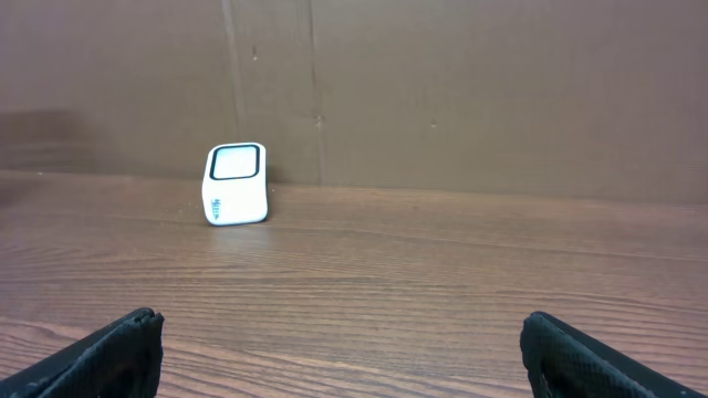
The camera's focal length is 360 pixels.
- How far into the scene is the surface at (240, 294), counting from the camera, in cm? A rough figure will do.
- 39 cm
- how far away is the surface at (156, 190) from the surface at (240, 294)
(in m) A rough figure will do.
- 0.38 m
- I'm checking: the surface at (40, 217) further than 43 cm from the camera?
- yes
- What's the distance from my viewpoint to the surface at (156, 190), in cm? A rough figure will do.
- 66 cm
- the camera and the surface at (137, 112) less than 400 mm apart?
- no
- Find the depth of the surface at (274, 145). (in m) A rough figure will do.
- 0.65 m
